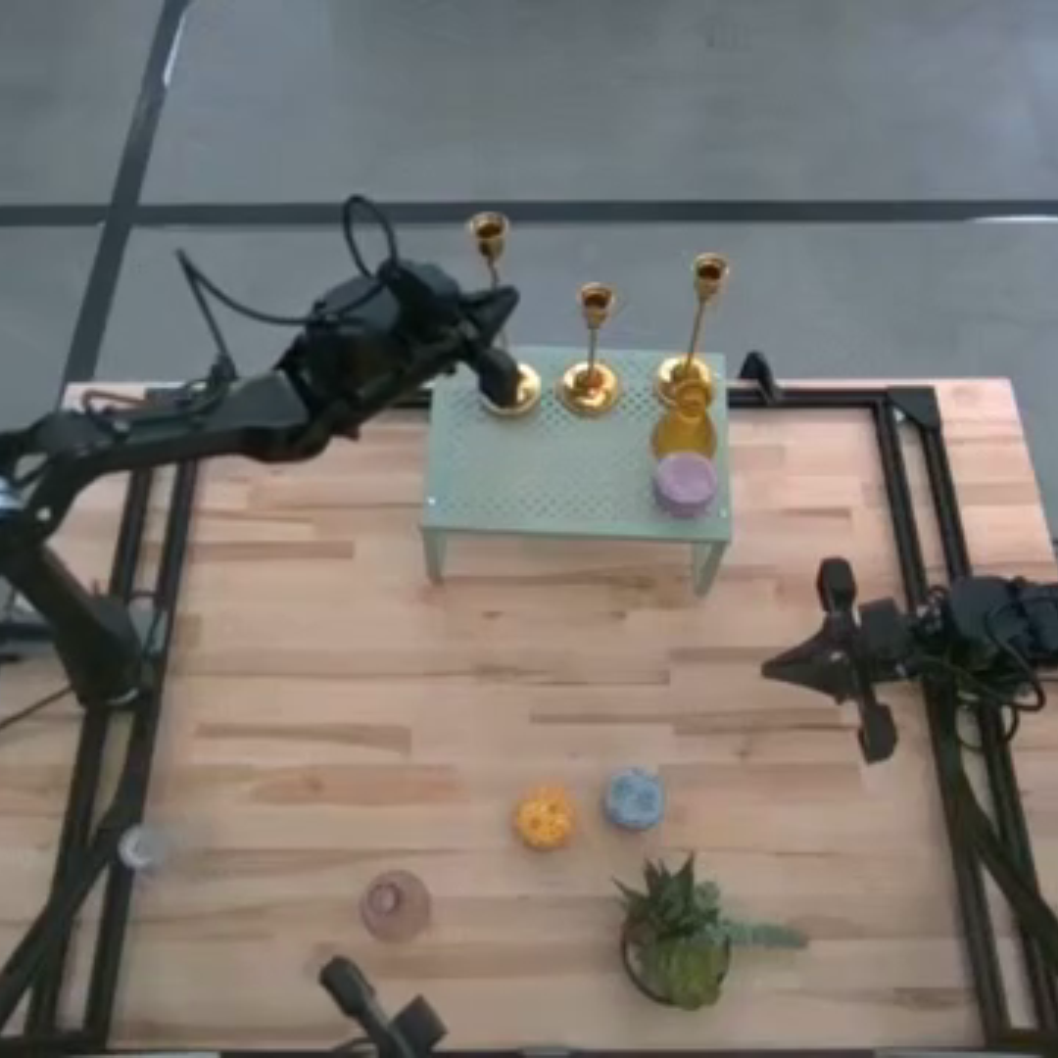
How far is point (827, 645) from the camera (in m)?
0.875
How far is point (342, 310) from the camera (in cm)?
75.7
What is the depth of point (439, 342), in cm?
83.2
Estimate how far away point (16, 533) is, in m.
0.687
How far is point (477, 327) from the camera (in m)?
0.855
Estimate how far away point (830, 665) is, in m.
0.865
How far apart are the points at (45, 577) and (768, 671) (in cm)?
64.9
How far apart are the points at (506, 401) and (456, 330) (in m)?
0.080
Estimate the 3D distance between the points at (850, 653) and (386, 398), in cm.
49.3
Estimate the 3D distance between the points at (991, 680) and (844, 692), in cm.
16.6
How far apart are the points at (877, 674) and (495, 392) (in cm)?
42.8
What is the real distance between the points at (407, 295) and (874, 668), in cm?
53.6
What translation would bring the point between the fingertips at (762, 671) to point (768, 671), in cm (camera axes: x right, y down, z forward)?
0.4, -0.1, -0.7
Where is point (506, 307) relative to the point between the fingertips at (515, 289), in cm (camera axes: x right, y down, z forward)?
-0.8, 2.0, -1.1
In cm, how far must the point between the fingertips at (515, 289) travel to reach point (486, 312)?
5.4
